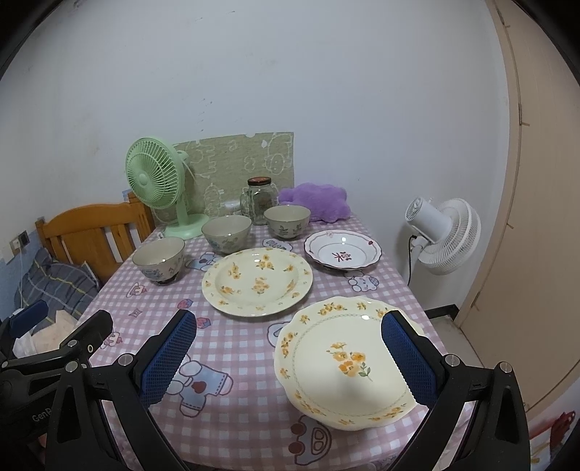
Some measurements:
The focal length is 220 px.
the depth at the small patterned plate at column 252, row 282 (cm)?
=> 43.2 cm
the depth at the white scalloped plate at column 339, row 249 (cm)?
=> 52.7 cm
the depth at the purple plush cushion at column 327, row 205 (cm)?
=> 66.1 cm
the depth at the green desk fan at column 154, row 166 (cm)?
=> 45.8 cm
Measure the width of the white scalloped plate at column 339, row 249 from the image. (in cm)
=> 17.2 cm
